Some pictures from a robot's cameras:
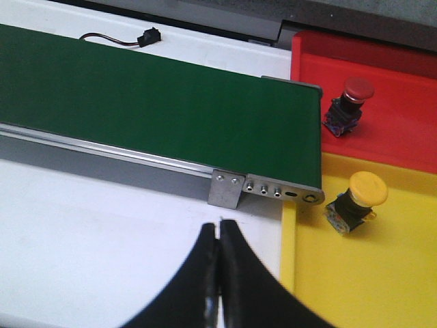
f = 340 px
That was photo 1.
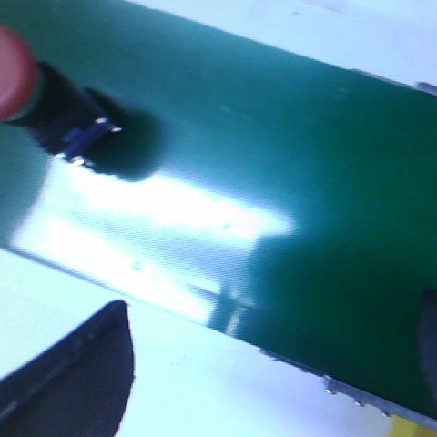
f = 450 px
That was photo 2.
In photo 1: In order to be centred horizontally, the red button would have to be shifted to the left.
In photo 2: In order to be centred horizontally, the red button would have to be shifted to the right.
